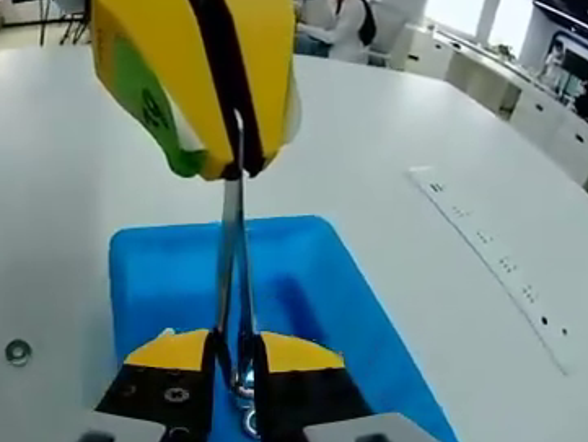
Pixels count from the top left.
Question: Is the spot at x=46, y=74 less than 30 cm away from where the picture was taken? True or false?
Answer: false

